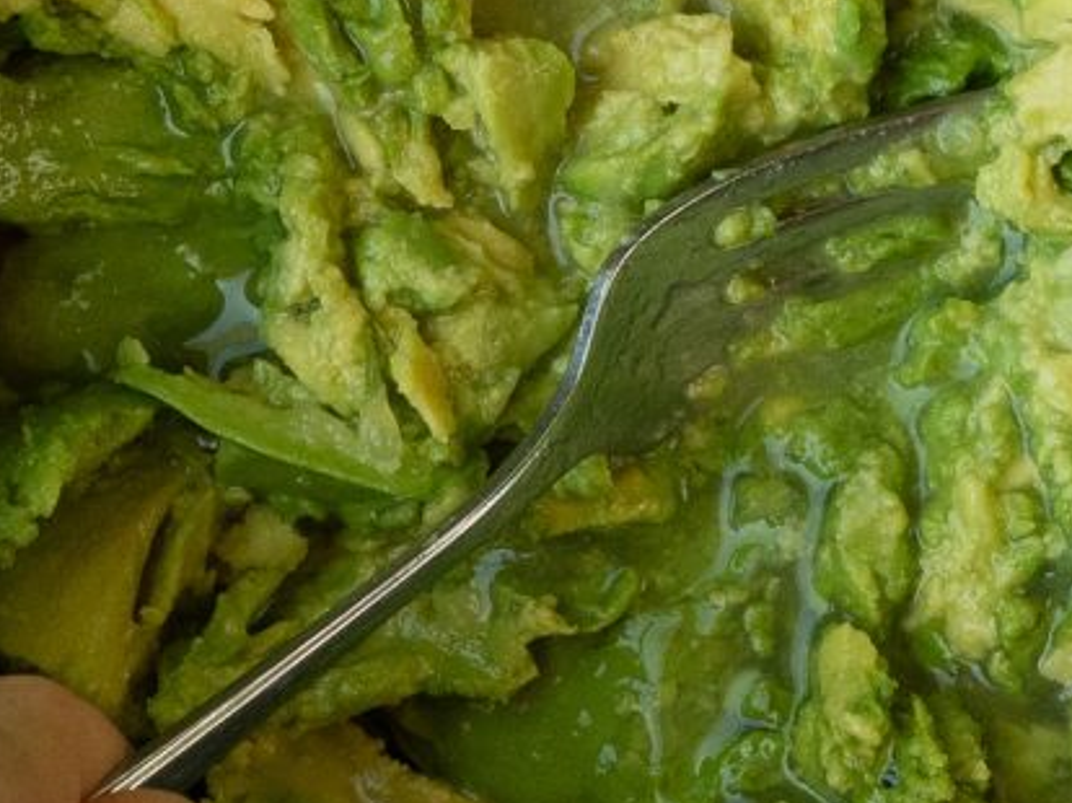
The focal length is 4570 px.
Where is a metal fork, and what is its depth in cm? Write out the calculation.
Pixel: (599, 384)
Edges: (99, 791), (980, 91)
Span in the image = sqrt((980 - 99)^2 + (791 - 91)^2) = 1125 px
Real span ≈ 11.6 cm
Depth = focal length * real span / span in the image = 4570 * 11.6 / 1125 = 47.1 cm
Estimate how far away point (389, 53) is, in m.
0.466
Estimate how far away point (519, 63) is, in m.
0.468
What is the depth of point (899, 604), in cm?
48.5
